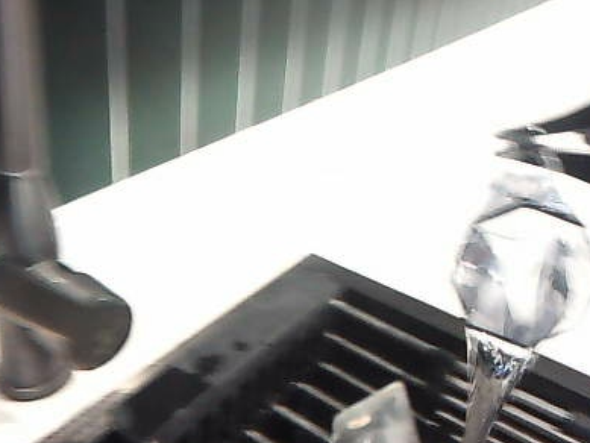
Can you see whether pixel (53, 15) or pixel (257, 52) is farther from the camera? Pixel (257, 52) lies farther out.
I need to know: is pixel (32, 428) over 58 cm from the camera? No
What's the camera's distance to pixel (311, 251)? It's about 58.9 cm away.
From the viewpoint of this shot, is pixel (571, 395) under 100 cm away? Yes
